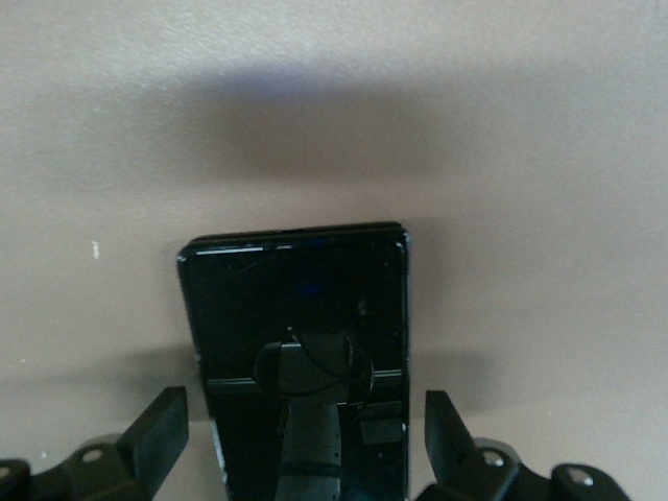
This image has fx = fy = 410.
* **lateral and vertical end effector move to the black phone at (286, 305):** Left by 0.2 inches and up by 1.8 inches.
